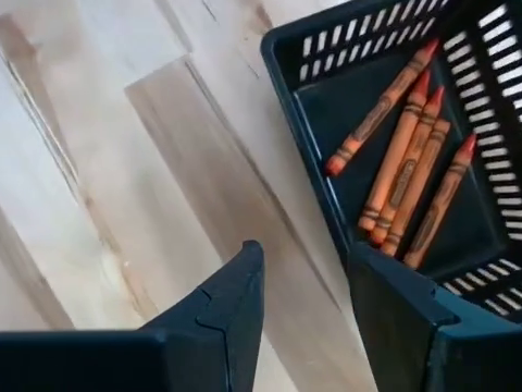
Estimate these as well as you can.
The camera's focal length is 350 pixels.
Q1. How far is the black basket at [305, 44] from where the picture was taken?
[A] 24.6 centimeters
[B] 65.2 centimeters
[C] 40.1 centimeters
[D] 15.1 centimeters
A1. [D] 15.1 centimeters

Q2. Up or down, in the image from the gripper's camera, to point the fingers at the black basket at [305, 44]?
[A] down
[B] up
A2. [B] up

